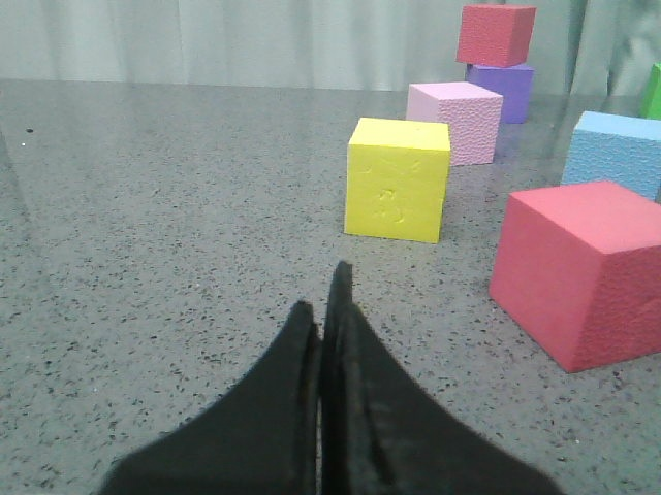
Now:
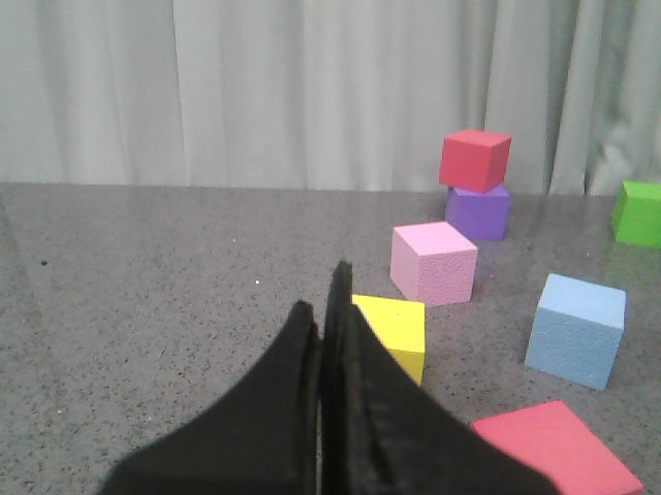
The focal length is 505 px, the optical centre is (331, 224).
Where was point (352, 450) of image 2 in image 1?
on the gripper
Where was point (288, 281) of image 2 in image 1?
[293, 148]
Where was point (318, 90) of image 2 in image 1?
out of view
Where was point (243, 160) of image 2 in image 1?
[244, 56]
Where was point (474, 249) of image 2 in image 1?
[499, 98]
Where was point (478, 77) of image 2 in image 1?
out of view
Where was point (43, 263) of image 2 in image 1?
[30, 133]
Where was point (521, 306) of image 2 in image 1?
[547, 167]
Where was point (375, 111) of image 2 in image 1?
out of view
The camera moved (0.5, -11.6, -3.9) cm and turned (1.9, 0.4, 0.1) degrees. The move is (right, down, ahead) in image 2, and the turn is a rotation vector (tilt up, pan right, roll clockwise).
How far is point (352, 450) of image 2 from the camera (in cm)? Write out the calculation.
Same point in image 1: it moves with the camera, so can't triangulate
Depth ≈ 7.2 cm
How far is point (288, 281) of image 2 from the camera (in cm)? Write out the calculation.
Same point in image 1: (293, 148)
Lens distortion: small
Corrected for the turn = (293, 148) rotated by (-1.9, -0.4, -0.1) degrees = (290, 165)
Shift in y = 165 - 281 = -116 px
Pixels from centre = 165 - 224 = -59 px
Depth = (focal length · move down - pixels from centre · move ahead) / shift = (505 · (-11.6) - (-59) · (-3.9)) / (-116) = (-5858 - 230.1) / (-116) = -6088.1 / (-116) = 52.5 cm
